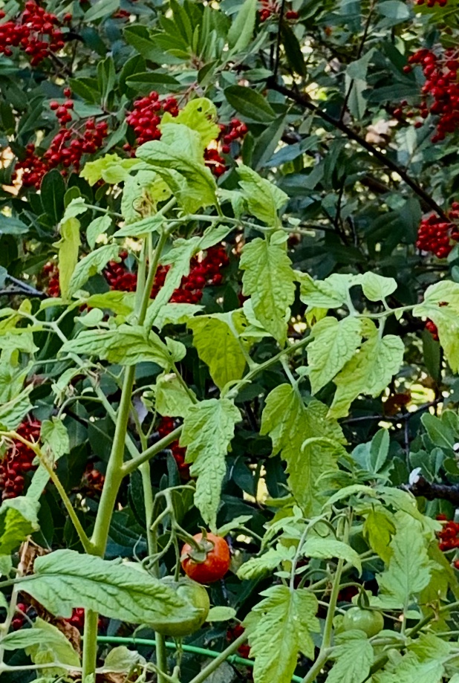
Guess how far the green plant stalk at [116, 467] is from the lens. 928 mm
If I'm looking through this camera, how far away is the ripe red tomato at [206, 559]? 1015 mm
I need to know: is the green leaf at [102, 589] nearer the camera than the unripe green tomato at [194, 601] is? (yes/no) yes
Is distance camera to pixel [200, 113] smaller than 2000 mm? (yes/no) yes
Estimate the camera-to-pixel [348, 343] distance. 892 mm
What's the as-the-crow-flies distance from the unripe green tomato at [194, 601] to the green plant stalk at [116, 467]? 108 mm
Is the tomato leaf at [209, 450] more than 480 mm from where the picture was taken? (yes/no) yes
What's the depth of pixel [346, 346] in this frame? 892 mm
